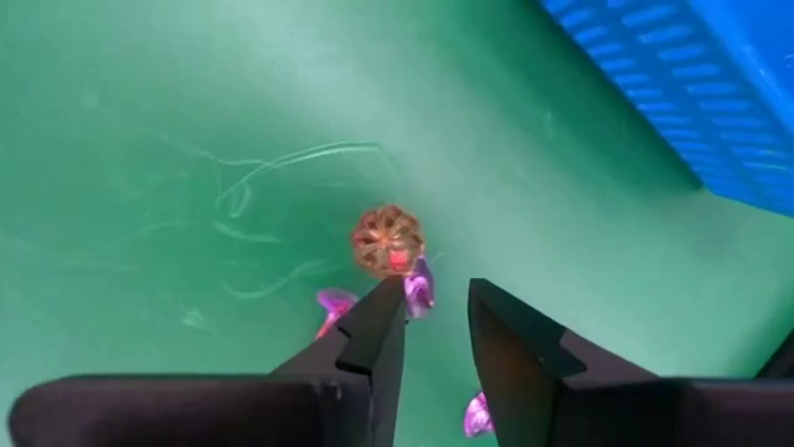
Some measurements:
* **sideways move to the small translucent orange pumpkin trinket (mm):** left: 18
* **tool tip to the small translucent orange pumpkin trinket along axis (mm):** 23
